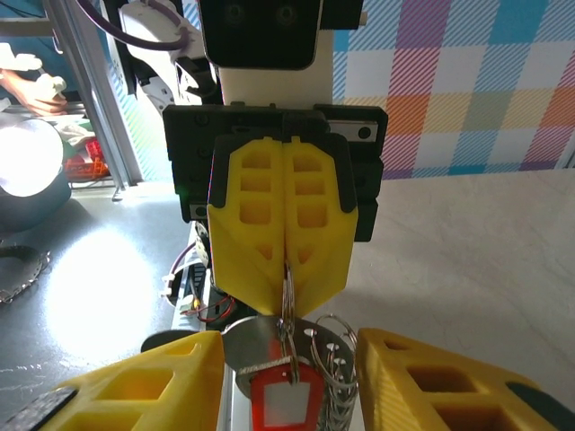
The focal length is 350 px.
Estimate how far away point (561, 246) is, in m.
0.58
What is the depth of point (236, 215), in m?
0.11
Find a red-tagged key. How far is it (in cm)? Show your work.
Position in the image: (284, 406)
Edges: (251, 396), (322, 396)
Apparent size = 322 - 251 = 71 px
True size ≈ 2.0 cm
Distance from the camera = focal length * true size / apparent size = 350 * 2.0 / 71 = 9.9 cm
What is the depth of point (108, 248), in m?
0.61
